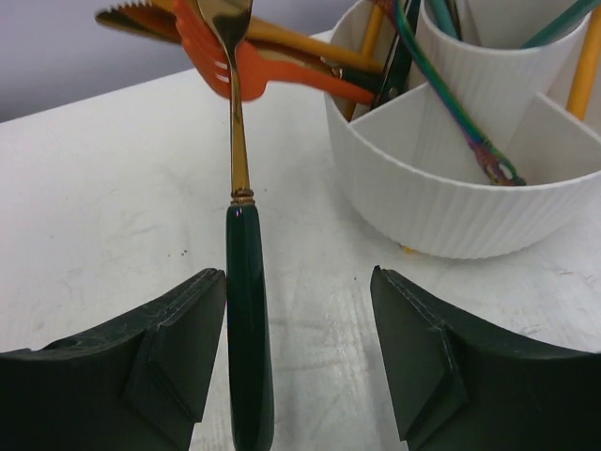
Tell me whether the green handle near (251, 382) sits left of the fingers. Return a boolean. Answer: true
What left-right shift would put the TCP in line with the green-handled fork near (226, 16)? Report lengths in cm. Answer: left by 1.9 cm
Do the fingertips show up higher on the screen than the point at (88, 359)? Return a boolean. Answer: true
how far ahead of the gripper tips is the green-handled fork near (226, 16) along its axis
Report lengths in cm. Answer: 4.0 cm
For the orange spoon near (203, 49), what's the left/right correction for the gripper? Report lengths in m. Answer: left by 0.025 m
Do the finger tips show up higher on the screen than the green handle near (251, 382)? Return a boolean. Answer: true
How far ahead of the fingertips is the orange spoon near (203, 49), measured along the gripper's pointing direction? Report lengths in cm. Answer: 2.8 cm
